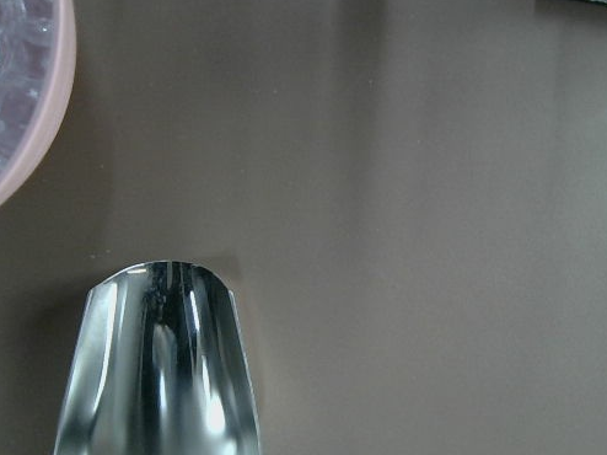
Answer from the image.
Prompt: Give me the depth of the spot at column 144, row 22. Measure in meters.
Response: 0.293

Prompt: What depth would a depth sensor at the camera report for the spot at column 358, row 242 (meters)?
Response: 0.303

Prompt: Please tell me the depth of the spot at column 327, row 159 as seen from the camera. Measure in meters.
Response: 0.301

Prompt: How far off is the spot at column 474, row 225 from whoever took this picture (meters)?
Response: 0.307

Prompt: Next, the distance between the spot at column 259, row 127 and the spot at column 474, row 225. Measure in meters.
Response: 0.127

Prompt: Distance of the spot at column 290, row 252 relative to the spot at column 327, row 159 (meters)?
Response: 0.053

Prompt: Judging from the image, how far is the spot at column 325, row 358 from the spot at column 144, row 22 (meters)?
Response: 0.196

